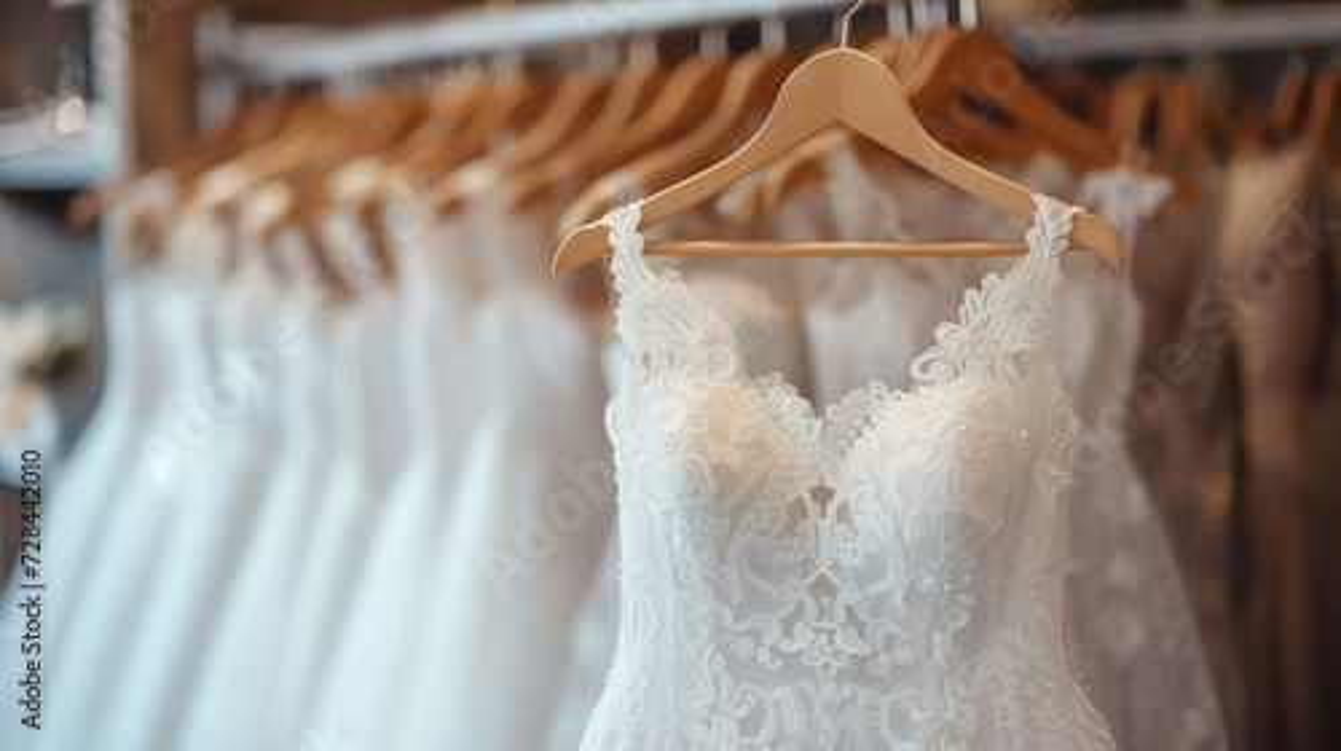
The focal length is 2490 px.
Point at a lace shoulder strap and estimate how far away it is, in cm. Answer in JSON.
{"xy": [1004, 304], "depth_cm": 191.9}
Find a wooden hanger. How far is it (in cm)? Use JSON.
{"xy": [805, 119], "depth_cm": 190.8}
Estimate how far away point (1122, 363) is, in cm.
237.5
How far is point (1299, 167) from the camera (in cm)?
240.3
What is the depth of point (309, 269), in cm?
285.4
